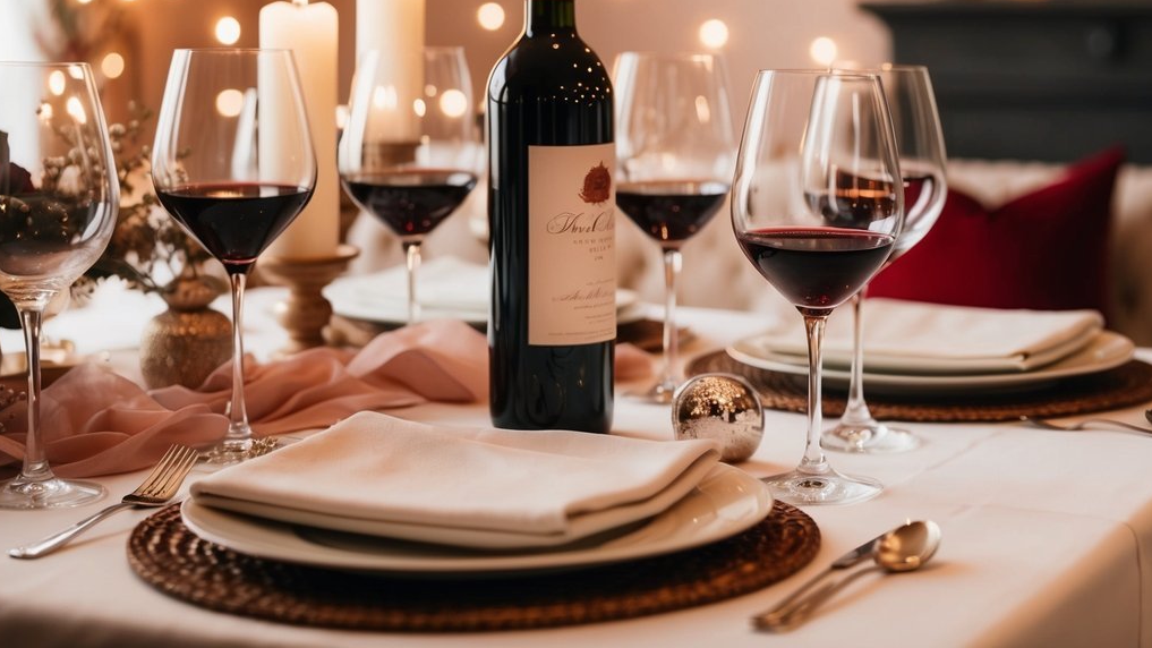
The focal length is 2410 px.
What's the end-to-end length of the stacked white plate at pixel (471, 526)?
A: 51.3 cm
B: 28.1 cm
B

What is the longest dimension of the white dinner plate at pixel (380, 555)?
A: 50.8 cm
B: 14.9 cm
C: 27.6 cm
C

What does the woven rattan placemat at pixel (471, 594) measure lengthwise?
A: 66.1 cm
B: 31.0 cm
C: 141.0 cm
B

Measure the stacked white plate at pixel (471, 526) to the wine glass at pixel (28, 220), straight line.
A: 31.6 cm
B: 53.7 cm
A

